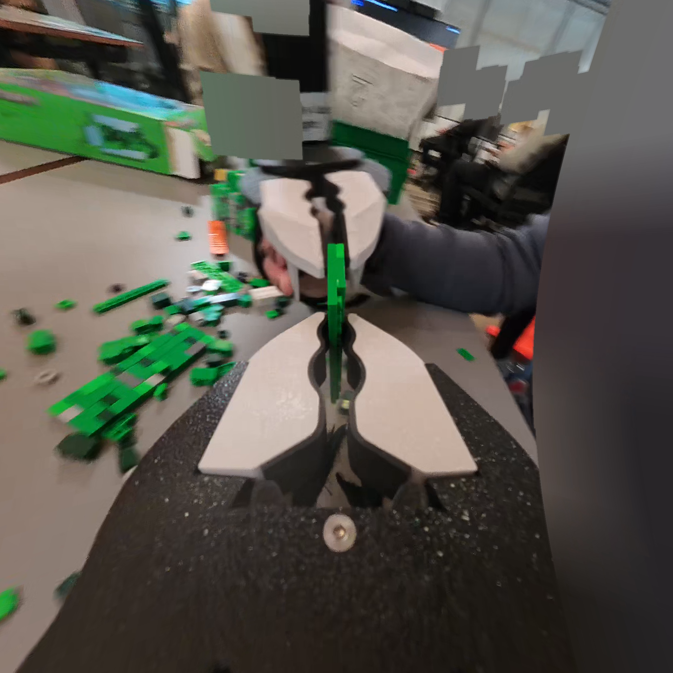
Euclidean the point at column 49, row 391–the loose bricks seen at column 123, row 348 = 0.04 m
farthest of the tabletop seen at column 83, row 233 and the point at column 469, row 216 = the point at column 469, row 216
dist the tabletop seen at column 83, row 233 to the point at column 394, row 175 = 0.46 m
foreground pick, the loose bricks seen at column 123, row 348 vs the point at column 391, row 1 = the loose bricks seen at column 123, row 348
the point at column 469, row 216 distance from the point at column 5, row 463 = 3.05 m
